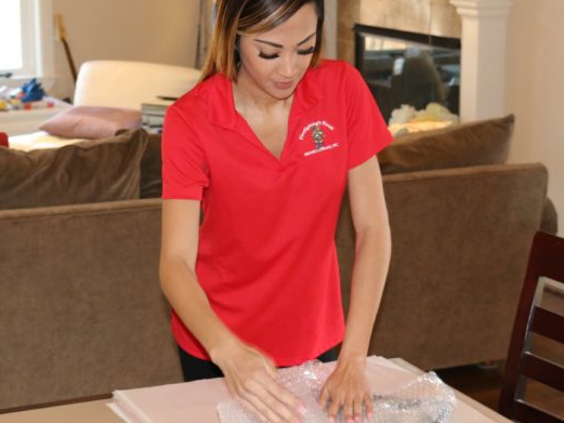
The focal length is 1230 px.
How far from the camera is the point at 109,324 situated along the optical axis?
347 cm

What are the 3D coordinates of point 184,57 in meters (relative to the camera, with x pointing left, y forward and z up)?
(0.65, 8.16, 1.03)

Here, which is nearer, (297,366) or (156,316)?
(297,366)

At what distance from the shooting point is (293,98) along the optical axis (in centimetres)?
203

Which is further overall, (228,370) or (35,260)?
(35,260)

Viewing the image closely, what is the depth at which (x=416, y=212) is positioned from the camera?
374 centimetres

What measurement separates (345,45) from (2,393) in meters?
3.92

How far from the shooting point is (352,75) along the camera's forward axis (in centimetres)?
208

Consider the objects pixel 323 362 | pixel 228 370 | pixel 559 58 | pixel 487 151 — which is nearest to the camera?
pixel 228 370

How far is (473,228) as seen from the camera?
3.86 m

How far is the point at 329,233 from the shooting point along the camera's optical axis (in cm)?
205

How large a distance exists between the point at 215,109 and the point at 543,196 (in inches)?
87.4

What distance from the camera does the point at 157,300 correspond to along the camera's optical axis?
3.50m

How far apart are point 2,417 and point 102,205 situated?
156 centimetres

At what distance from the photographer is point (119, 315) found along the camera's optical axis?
3.48m

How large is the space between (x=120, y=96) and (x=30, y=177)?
132 inches

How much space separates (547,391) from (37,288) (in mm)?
1746

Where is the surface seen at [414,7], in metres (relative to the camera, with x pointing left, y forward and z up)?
(-0.66, 6.15, 1.03)

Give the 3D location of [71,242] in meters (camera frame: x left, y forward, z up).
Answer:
(0.57, 3.35, -0.09)

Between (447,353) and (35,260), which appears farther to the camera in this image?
(447,353)

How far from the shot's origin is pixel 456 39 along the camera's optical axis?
19.1 feet

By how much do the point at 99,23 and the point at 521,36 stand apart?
328cm

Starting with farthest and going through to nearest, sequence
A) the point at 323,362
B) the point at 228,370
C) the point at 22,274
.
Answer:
1. the point at 22,274
2. the point at 323,362
3. the point at 228,370
